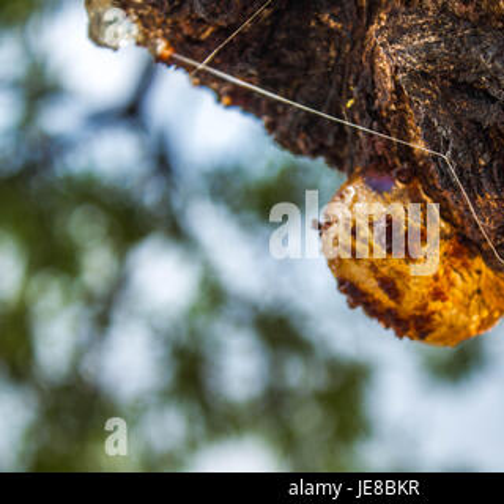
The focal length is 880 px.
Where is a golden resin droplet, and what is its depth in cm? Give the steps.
Position in the image: (399, 281)
Opposite edges: (333, 202), (487, 329)
Size in pixels = √((487 − 333)² + (329 − 202)²) = 200 px
Physical size ≈ 3.4 cm
Depth = focal length × physical size / size in pixels = 880 × 3.4 / 200 = 15.0 cm
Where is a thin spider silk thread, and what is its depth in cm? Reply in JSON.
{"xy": [363, 129], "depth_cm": 14.7}
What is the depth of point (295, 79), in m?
0.15
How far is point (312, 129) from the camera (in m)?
0.16
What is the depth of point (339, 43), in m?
0.15
